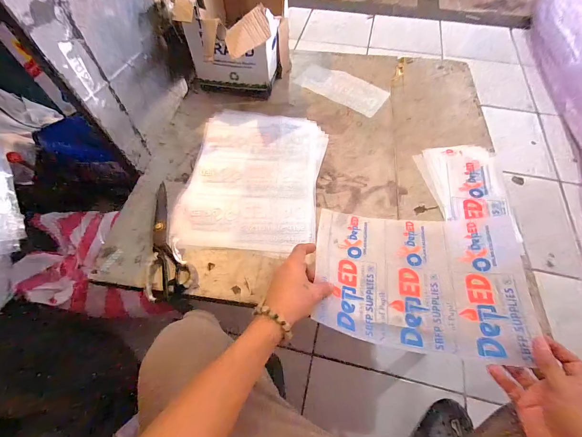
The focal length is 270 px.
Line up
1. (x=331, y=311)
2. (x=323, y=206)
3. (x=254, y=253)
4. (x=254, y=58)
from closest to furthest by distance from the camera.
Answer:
(x=331, y=311)
(x=254, y=253)
(x=323, y=206)
(x=254, y=58)

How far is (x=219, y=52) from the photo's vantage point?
0.62 m

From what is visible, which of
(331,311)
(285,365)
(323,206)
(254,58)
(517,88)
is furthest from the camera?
(517,88)

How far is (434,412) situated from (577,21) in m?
1.73

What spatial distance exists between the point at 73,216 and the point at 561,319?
1541 mm

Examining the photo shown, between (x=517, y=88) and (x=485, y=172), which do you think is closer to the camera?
(x=485, y=172)

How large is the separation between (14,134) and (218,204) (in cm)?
85.4

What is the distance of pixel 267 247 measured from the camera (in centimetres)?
50.2

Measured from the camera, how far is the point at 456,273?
17.76 inches

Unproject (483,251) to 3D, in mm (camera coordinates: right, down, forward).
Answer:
(325, 56, 458)

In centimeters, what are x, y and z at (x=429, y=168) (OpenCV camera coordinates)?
(30.0, -10.9, 59.1)

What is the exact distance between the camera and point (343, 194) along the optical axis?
0.57m

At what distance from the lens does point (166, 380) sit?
369mm

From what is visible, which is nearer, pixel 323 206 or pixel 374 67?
pixel 323 206

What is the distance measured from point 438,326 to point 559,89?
1.55 metres

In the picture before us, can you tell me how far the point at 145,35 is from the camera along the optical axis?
0.61 meters

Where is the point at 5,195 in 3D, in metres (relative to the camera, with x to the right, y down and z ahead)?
(-0.620, -0.050, 0.591)

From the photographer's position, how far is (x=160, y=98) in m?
0.71

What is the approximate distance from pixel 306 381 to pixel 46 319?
65.8 centimetres

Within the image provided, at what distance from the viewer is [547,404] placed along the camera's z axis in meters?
0.32

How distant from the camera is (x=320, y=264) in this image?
1.517 feet

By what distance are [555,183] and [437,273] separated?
980mm

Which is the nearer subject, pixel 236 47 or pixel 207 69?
pixel 236 47
